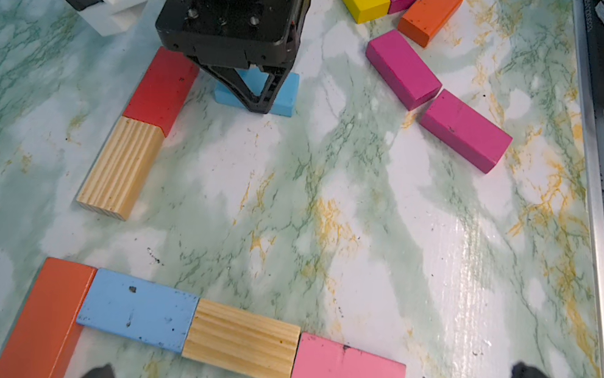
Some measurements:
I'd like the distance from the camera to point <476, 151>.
11.3 in
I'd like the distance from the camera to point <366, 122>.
12.0 in
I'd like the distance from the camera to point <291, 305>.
10.0 in
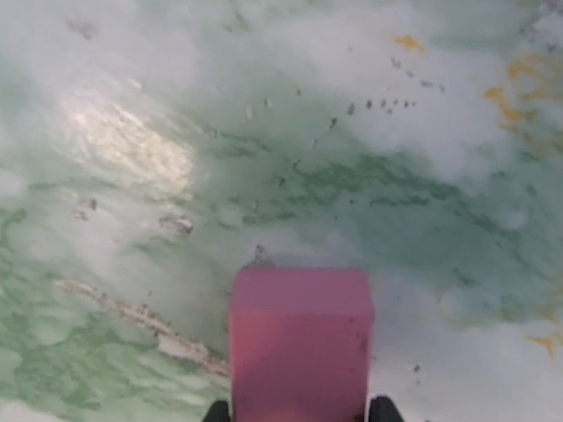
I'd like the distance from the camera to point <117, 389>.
4.5 in
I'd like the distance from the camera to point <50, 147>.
3.5 in
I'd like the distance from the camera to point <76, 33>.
3.2 in
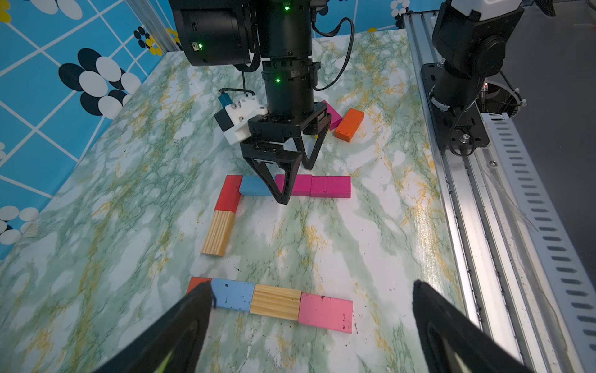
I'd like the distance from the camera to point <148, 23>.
24.8 in
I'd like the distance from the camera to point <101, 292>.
11.8 in
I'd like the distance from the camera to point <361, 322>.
9.3 in
